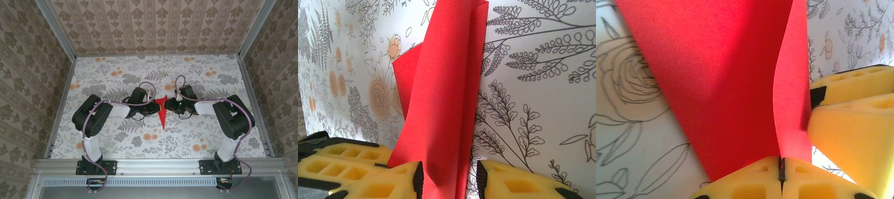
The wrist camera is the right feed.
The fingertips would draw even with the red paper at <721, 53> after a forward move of 0.5 inches.
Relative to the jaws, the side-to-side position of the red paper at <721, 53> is 0.9 inches left.
